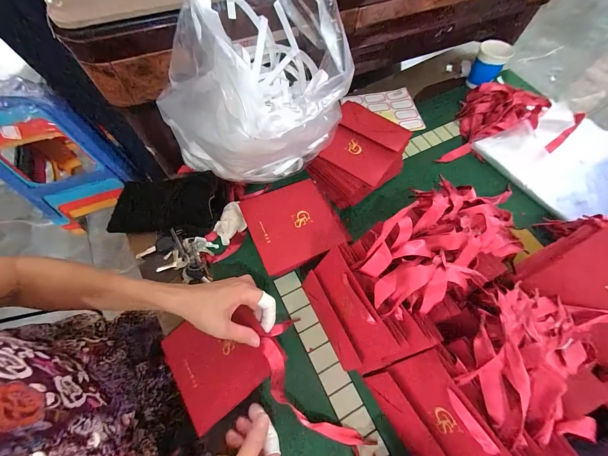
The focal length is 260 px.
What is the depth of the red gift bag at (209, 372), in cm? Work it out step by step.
Edges: (187, 412), (260, 348)
Physical span ≈ 13.6 cm
Span in pixels = √((260 − 187)² + (412 − 348)²) = 97 px
Distance from the camera = focal length × physical span ÷ span in pixels = 260 × 13.6 ÷ 97 = 36.5 cm
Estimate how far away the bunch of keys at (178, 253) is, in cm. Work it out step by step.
Edges: (135, 256), (212, 277)
Physical span ≈ 13.7 cm
Span in pixels = √((212 − 135)² + (277 − 256)²) = 80 px
Distance from the camera = focal length × physical span ÷ span in pixels = 260 × 13.7 ÷ 80 = 44.5 cm
